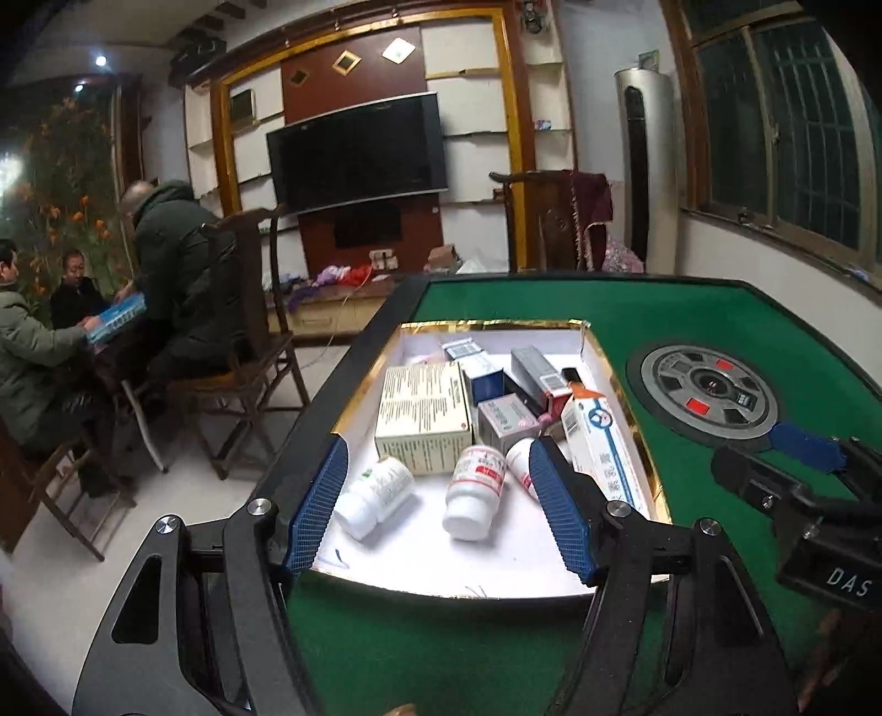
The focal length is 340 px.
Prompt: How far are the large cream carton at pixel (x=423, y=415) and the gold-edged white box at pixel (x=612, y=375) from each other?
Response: roughly 17.1 cm

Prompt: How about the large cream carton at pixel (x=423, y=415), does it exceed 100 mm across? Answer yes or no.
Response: no

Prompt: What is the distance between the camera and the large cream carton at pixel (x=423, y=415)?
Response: roughly 25.0 cm

